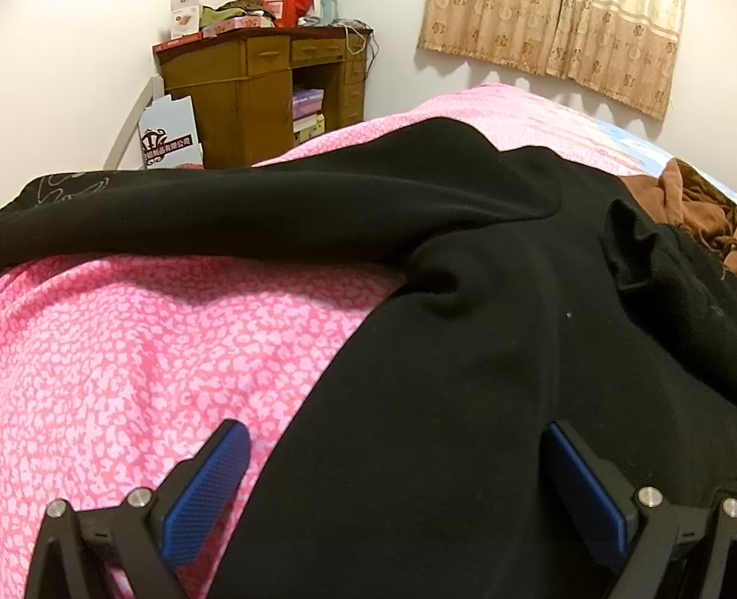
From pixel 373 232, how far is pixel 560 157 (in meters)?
0.192

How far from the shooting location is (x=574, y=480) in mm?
71

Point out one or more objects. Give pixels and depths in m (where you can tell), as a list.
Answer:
- pink leopard-print bedspread (119,381): 0.097 m
- brown-lined hood (699,210)
- wooden desk (267,91): 1.217 m
- large black zip-up hoodie (460,335): 0.105 m

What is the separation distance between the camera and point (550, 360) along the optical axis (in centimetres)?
10.1

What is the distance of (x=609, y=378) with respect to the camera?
10.3cm

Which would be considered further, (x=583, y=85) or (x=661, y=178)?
(x=583, y=85)

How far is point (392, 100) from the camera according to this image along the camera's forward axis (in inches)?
77.58

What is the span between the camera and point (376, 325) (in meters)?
0.113

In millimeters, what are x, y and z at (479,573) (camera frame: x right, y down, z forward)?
(25, 64, 59)

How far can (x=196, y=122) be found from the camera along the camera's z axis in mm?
1279

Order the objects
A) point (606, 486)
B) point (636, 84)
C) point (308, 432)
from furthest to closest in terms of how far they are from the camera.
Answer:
point (636, 84), point (308, 432), point (606, 486)

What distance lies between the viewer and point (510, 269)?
120 millimetres

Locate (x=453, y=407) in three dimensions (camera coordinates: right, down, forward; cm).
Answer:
(2.3, 2.9, 8.9)

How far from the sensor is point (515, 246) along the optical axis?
129mm

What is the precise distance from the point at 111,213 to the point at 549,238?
208 mm

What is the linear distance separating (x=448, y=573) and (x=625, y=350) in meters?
0.109

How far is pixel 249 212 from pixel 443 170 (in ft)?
0.348

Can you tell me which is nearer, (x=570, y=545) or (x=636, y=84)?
(x=570, y=545)
